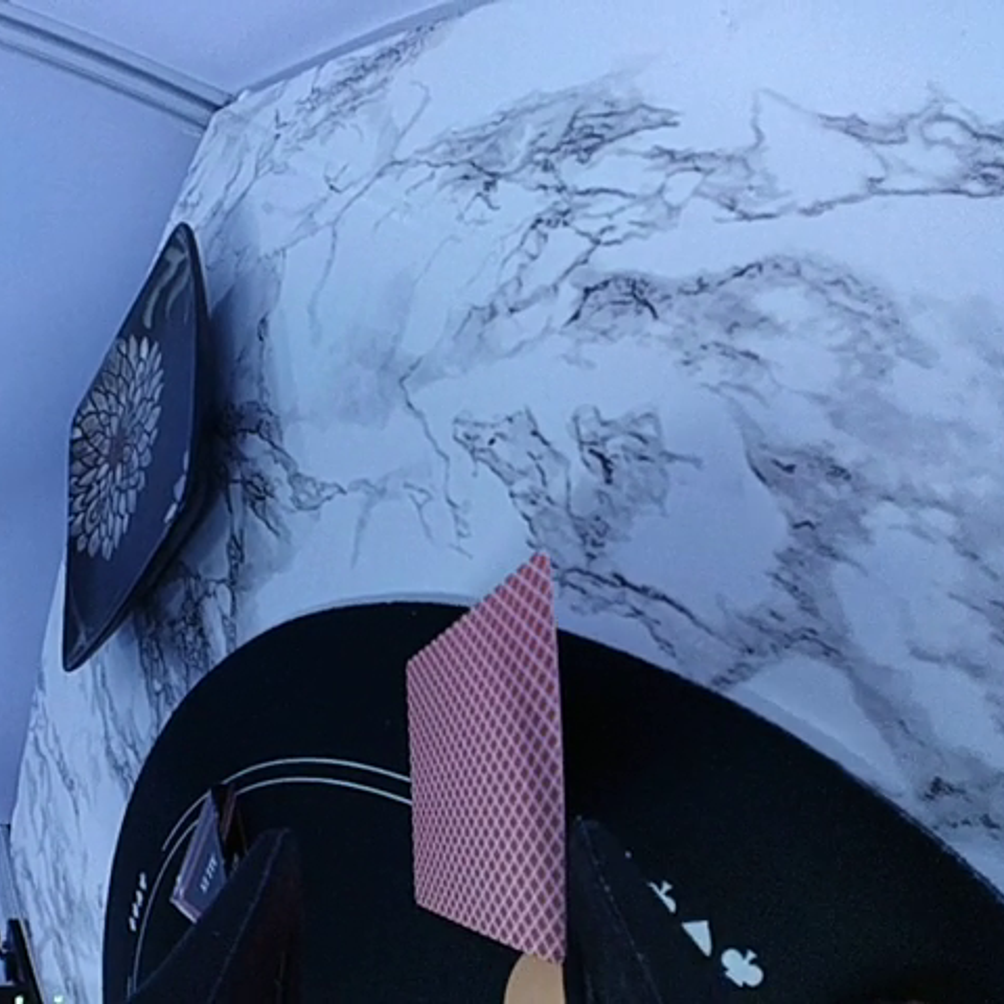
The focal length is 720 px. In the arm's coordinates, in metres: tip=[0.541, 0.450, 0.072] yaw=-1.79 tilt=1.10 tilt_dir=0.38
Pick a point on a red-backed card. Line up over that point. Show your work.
Red-backed card: at (486, 699)
Where the gripper would land: (634, 824)
Error right in the picture ≈ -0.014 m
Error up in the picture ≈ 0.026 m
Picture right, in the arm's axes = (cos(yaw), sin(yaw)) = (cos(-1.79), sin(-1.79)) = (-0.217, -0.976)
Picture up, in the arm's axes = (-sin(yaw), cos(yaw)) = (0.976, -0.217)
Move = error right × picture right + error up × picture up = -0.014 × (-0.217, -0.976) + 0.026 × (0.976, -0.217) = (0.028, 0.008) m
Goal = tip + move = (0.541, 0.450) + (0.028, 0.008) = (0.569, 0.458) m
Distance to move = √(0.028² + 0.008²) = 0.029 m
Lined up to begin with (within 0.02 m)? 0.029 ≥ 0.02, so no
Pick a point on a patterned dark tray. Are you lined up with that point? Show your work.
Patterned dark tray: at (141, 419)
Where the gripper would land: (634, 824)
Error right in the picture ≈ -0.290 m
Error up in the picture ≈ 0.200 m
Picture right, in the arm's axes = (cos(yaw), sin(yaw)) = (cos(-1.79), sin(-1.79)) = (-0.217, -0.976)
Picture up, in the arm's axes = (-sin(yaw), cos(yaw)) = (0.976, -0.217)
Move = error right × picture right + error up × picture up = -0.290 × (-0.217, -0.976) + 0.200 × (0.976, -0.217) = (0.258, 0.240) m
Goal = tip + move = (0.541, 0.450) + (0.258, 0.240) = (0.799, 0.690) m
Distance to move = √(0.258² + 0.240²) = 0.352 m
Lined up (within 0.02 m)? 0.352 ≥ 0.02, so no
